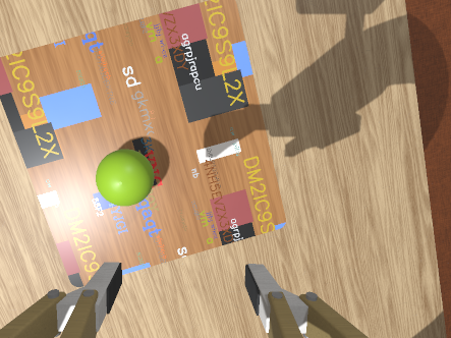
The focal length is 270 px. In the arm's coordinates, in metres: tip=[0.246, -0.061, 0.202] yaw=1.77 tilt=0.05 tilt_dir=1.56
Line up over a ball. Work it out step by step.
Ball: at (124, 177)
Spot straight below the gripper: (177, 198)
Error right in the image ≈ -0.049 m
Error up in the image ≈ 0.034 m
Image right, in the arm's axes = (cos(yaw), sin(yaw)) = (cos(1.77), sin(1.77)) = (-0.198, 0.980)
Image up, in the arm's axes = (-sin(yaw), cos(yaw)) = (-0.980, -0.198)
Move = error right * image right + error up * image up = -0.049 * (-0.198, 0.980) + 0.034 * (-0.980, -0.198) = (-0.024, -0.055) m
New position = tip + move = (0.246, -0.061) + (-0.024, -0.055) = (0.222, -0.116) m
Length of the move = sqrt((-0.024)^2 + (-0.055)^2) = 0.060 m
Lined up before moving (within 0.02 m)? 0.060 >= 0.02, so no
